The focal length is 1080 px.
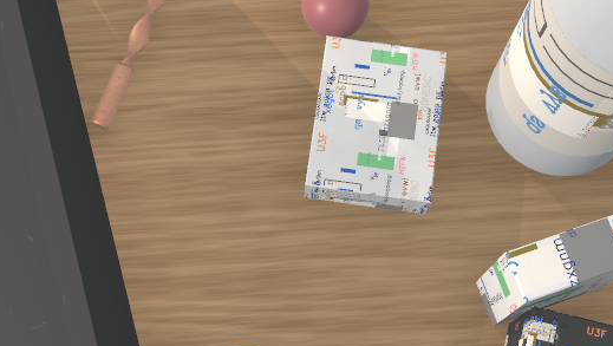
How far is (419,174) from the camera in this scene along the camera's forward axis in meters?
0.600

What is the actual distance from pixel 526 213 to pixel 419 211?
0.205 ft

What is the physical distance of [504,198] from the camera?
0.627m

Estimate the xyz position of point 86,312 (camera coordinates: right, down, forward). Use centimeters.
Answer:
(-8.8, 5.6, 43.3)

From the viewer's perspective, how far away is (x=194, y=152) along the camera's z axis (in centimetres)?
63.0

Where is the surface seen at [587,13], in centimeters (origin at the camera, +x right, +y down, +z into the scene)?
(11.9, -6.7, 45.7)

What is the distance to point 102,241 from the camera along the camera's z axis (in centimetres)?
55.1

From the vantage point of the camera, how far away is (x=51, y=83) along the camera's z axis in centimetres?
51.5

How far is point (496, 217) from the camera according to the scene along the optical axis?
2.045ft

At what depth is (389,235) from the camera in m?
0.619

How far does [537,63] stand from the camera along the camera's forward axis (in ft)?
1.735
